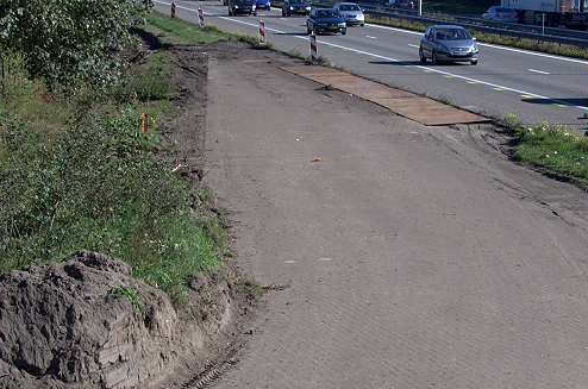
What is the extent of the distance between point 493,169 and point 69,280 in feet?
35.5

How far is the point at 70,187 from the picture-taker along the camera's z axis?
1020cm

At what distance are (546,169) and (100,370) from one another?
11.2 m

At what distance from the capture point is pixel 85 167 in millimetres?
10449

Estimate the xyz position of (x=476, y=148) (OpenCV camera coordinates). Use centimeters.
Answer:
(352, -90, 1954)

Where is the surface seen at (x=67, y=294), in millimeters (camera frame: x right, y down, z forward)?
(-1662, 744, 7744)

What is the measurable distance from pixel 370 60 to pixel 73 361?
1370 inches

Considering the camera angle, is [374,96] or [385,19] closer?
[374,96]

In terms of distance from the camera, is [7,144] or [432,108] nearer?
[7,144]

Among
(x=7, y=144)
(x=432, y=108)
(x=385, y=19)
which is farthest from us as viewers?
(x=385, y=19)

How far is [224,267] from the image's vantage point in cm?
1109

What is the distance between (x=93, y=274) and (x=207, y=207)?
5.88 m

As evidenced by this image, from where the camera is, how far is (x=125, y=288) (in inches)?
321

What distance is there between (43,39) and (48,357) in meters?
7.85

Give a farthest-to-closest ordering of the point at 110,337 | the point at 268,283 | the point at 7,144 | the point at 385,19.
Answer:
1. the point at 385,19
2. the point at 7,144
3. the point at 268,283
4. the point at 110,337

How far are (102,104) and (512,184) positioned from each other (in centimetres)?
890

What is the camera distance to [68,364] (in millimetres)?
7559

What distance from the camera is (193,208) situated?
13162 mm

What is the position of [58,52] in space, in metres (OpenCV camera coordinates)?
(-3.39, -2.05, 15.51)

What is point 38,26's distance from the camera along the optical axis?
13.8 meters

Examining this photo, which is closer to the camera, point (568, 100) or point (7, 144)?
point (7, 144)

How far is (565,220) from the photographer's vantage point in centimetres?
1362

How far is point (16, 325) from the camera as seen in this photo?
297 inches
